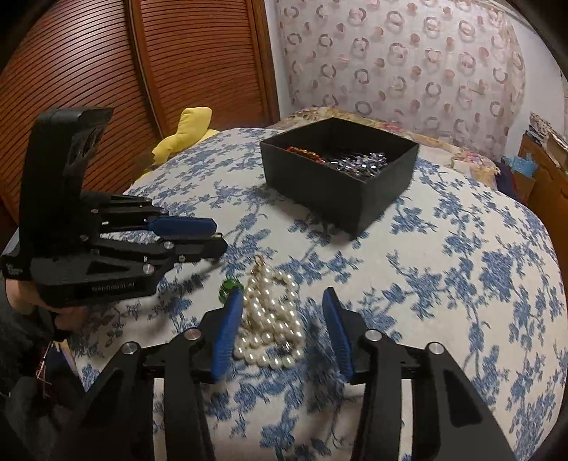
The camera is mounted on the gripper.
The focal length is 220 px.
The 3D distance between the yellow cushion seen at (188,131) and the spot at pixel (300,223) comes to 562mm.
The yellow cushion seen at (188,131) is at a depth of 559mm.
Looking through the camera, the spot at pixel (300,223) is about 204mm away.
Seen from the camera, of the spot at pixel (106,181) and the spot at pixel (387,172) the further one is the spot at pixel (106,181).
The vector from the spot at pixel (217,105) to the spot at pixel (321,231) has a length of 1021mm.
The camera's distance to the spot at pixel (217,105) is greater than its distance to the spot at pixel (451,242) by 729mm.
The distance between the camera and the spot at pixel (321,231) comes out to 195mm.
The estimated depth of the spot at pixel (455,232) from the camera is 172mm.
